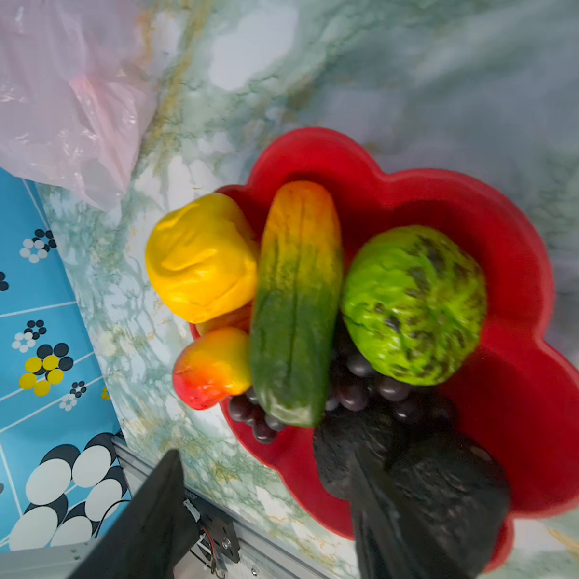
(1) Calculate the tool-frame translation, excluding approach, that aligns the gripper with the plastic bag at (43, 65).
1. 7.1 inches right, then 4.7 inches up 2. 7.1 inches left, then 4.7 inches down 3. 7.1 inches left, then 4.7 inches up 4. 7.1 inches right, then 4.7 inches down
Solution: 3.
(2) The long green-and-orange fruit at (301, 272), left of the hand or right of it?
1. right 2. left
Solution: 1.
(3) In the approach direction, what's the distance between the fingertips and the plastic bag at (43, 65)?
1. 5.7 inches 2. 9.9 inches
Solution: 2.
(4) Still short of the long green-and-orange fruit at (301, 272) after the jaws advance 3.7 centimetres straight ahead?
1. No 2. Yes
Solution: 2.
